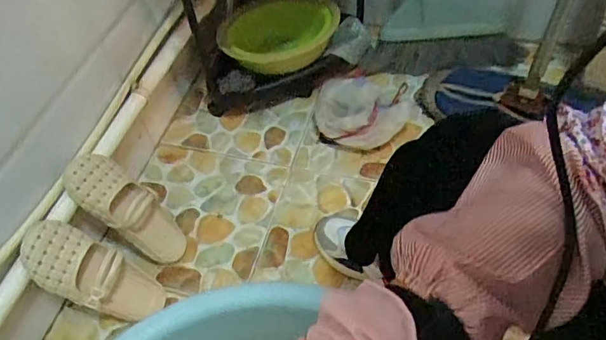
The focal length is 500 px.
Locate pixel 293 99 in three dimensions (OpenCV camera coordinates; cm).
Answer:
(-1.9, -14.6, 102.4)

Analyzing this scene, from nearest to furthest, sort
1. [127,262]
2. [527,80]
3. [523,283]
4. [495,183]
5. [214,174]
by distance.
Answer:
[523,283] → [495,183] → [127,262] → [527,80] → [214,174]

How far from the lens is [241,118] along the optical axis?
1046 millimetres

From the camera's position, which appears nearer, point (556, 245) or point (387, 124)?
point (556, 245)

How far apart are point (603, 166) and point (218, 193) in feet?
2.47

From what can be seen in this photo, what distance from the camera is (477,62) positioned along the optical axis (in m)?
0.95

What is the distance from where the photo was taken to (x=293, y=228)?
2.932 ft

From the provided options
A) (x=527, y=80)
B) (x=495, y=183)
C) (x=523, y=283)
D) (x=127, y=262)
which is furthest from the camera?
(x=527, y=80)

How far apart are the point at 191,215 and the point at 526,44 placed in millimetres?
712

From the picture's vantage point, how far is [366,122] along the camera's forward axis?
918mm

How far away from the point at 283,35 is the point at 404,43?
242mm

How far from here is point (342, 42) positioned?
3.226ft

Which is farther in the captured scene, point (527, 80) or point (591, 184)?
point (527, 80)

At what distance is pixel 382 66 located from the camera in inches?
40.10

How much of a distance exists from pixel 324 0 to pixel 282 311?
0.61 metres

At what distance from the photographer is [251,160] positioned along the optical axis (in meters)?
0.98

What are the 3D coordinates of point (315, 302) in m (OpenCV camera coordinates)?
(0.012, 0.133, 0.499)

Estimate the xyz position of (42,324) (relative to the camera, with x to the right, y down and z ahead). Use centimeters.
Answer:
(-42.0, 24.9, 80.0)

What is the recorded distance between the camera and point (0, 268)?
653 mm

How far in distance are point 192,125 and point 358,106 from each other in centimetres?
34.4

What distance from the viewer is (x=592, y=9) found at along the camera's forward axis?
0.82 m

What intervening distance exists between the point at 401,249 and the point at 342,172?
24.94 inches

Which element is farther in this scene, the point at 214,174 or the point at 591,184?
the point at 214,174
